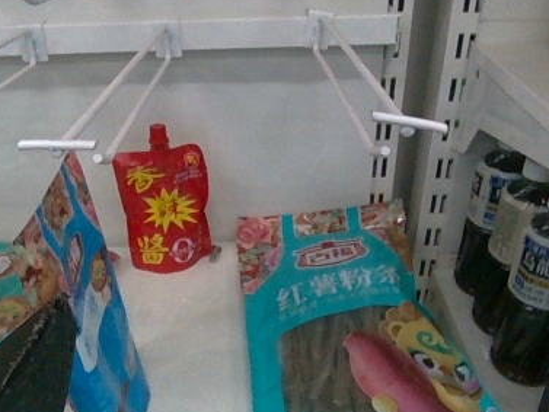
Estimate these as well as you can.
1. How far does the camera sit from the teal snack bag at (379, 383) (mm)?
Close to 472 mm.
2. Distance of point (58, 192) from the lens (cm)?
40 cm.
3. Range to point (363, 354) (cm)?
About 50 cm from the camera.
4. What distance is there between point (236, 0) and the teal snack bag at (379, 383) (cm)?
My estimate is 38 cm.
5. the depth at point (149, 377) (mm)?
About 537 mm.
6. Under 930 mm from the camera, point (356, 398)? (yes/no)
yes
